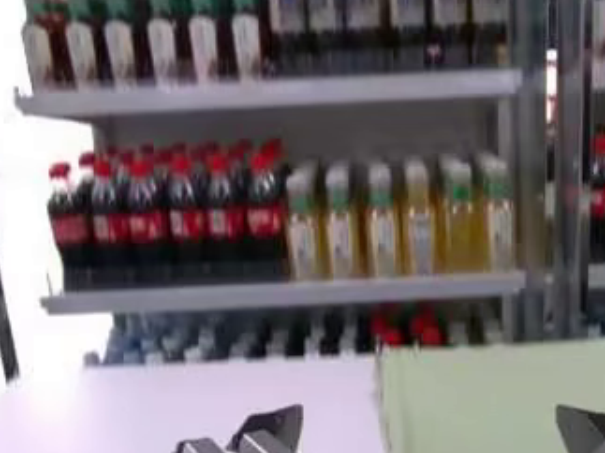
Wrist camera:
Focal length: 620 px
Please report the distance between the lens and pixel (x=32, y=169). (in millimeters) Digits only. 1828
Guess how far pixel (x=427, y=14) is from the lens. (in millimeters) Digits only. 1098
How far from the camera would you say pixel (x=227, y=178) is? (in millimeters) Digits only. 1148
